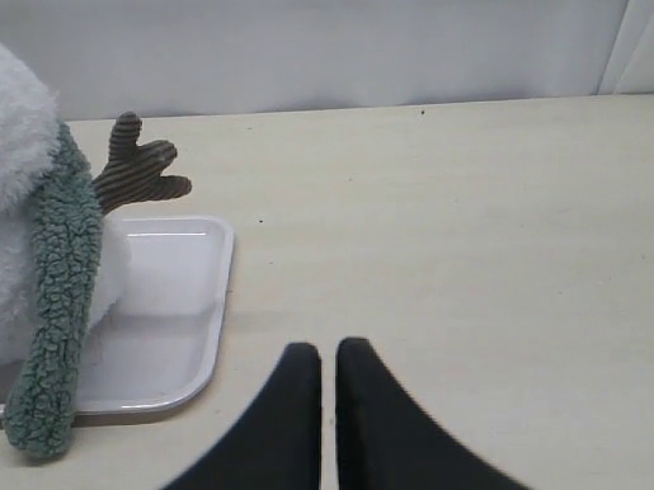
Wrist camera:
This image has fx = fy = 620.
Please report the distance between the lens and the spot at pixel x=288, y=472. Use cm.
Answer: 7.1 centimetres.
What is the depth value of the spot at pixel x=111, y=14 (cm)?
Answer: 62.8 centimetres.
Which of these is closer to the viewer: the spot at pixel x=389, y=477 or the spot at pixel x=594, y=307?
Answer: The spot at pixel x=389, y=477.
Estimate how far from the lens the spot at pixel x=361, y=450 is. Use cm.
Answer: 8.1 centimetres.
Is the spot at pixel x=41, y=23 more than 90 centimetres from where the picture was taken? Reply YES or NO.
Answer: NO.
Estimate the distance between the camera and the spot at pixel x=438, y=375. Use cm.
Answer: 36.4 centimetres.
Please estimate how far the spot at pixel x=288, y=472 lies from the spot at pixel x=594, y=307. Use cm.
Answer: 38.5 centimetres.
